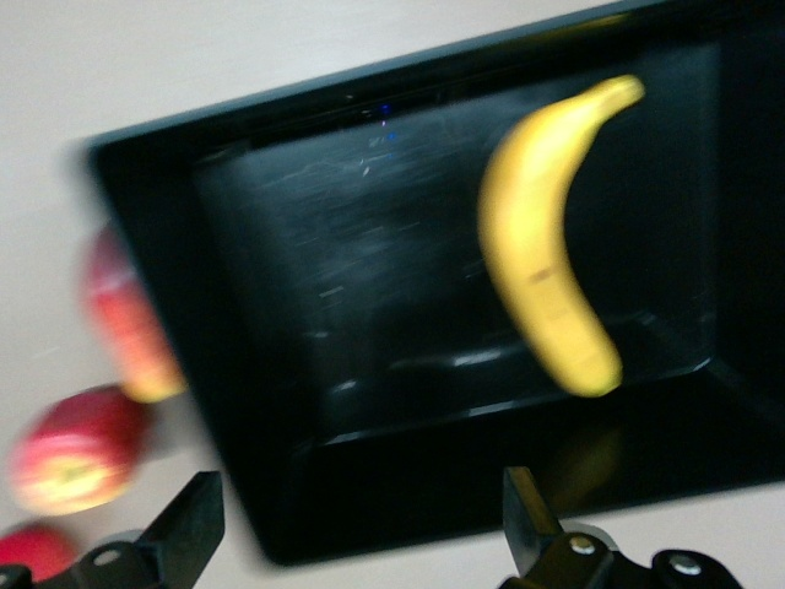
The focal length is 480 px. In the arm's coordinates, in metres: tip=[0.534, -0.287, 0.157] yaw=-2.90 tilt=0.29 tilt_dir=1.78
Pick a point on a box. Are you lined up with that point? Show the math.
Box: pixel (368, 281)
Where the gripper would land: (381, 303)
Gap right in the image ≈ -0.008 m
Gap up in the image ≈ 0.016 m
Image right, in the arm's axes = (cos(yaw), sin(yaw)) = (cos(-2.90), sin(-2.90)) = (-0.971, -0.239)
Image up, in the arm's axes = (-sin(yaw), cos(yaw)) = (0.239, -0.971)
Move = gap right * image right + gap up * image up = -0.008 * (-0.971, -0.239) + 0.016 * (0.239, -0.971) = (0.012, -0.014) m
Goal = tip + move = (0.534, -0.287) + (0.012, -0.014) = (0.546, -0.301) m
Length of the move = sqrt(0.012^2 + (-0.014)^2) = 0.018 m
Lined up (within 0.02 m)? 0.018 < 0.02, so yes
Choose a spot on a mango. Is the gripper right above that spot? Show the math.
Mango: pixel (122, 320)
Where the gripper would land: (381, 303)
Gap right in the image ≈ -0.141 m
Gap up in the image ≈ 0.015 m, after correcting for the viewing angle (in raw pixels, the point is below the landing spot)
Image right, in the arm's axes = (cos(yaw), sin(yaw)) = (cos(-2.90), sin(-2.90)) = (-0.971, -0.239)
Image up, in the arm's axes = (-sin(yaw), cos(yaw)) = (0.239, -0.971)
Move = gap right * image right + gap up * image up = -0.141 * (-0.971, -0.239) + 0.015 * (0.239, -0.971) = (0.140, 0.019) m
Goal = tip + move = (0.534, -0.287) + (0.140, 0.019) = (0.674, -0.268) m
Length of the move = sqrt(0.140^2 + 0.019^2) = 0.141 m
Lined up (within 0.02 m)? 0.141 >= 0.02, so no
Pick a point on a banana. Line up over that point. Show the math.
Banana: pixel (546, 233)
Where the gripper would land: (381, 303)
Gap right in the image ≈ 0.095 m
Gap up in the image ≈ 0.054 m
Image right, in the arm's axes = (cos(yaw), sin(yaw)) = (cos(-2.90), sin(-2.90)) = (-0.971, -0.239)
Image up, in the arm's axes = (-sin(yaw), cos(yaw)) = (0.239, -0.971)
Move = gap right * image right + gap up * image up = 0.095 * (-0.971, -0.239) + 0.054 * (0.239, -0.971) = (-0.079, -0.075) m
Goal = tip + move = (0.534, -0.287) + (-0.079, -0.075) = (0.455, -0.362) m
Length of the move = sqrt((-0.079)^2 + (-0.075)^2) = 0.109 m
Lined up before the move (within 0.02 m)? 0.109 >= 0.02, so no
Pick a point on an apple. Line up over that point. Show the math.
Apple: pixel (74, 448)
Where the gripper would land: (381, 303)
Gap right in the image ≈ -0.190 m
Gap up in the image ≈ -0.069 m
Image right, in the arm's axes = (cos(yaw), sin(yaw)) = (cos(-2.90), sin(-2.90)) = (-0.971, -0.239)
Image up, in the arm's axes = (-sin(yaw), cos(yaw)) = (0.239, -0.971)
Move = gap right * image right + gap up * image up = -0.190 * (-0.971, -0.239) + (-0.069) * (0.239, -0.971) = (0.168, 0.112) m
Goal = tip + move = (0.534, -0.287) + (0.168, 0.112) = (0.702, -0.175) m
Length of the move = sqrt(0.168^2 + 0.112^2) = 0.202 m
Lined up before the move (within 0.02 m)? 0.202 >= 0.02, so no
